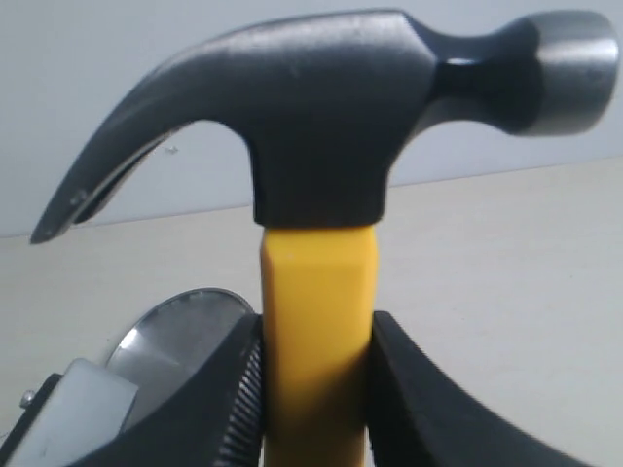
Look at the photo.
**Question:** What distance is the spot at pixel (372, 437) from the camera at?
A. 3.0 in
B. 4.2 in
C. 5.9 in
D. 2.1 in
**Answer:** B.

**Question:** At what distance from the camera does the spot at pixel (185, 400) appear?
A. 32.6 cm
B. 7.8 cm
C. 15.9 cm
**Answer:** B.

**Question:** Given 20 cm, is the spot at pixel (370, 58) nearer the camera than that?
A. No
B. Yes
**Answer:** B.

